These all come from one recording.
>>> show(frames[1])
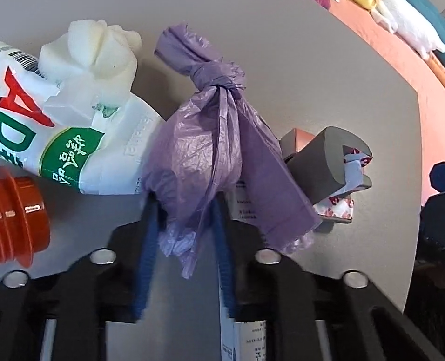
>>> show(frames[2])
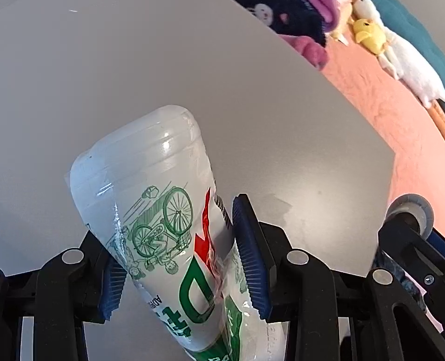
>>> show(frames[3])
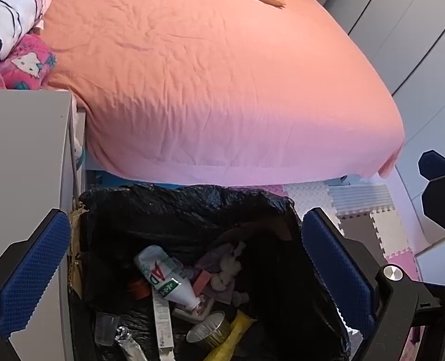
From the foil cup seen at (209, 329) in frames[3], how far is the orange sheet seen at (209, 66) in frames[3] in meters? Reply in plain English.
About 0.746 metres.
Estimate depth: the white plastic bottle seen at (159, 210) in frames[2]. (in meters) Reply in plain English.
Roughly 0.076 metres.
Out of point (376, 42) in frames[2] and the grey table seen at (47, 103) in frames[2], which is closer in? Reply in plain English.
The grey table seen at (47, 103) in frames[2] is closer.
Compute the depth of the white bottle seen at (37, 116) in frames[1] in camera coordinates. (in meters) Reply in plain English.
I'd say 0.100 metres.
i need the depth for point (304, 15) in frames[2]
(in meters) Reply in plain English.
The depth is 0.452 metres.
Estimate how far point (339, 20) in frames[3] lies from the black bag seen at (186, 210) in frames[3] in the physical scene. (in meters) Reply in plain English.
Approximately 2.553 metres.
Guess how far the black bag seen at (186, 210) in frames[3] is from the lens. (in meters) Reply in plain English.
Somewhere near 0.406 metres.
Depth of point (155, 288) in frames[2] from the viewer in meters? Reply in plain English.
The camera is 0.077 metres from point (155, 288) in frames[2].
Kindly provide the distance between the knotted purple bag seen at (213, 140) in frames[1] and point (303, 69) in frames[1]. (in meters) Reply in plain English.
roughly 0.164 metres
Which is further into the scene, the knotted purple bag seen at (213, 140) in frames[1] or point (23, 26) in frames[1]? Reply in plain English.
Point (23, 26) in frames[1] is deeper.
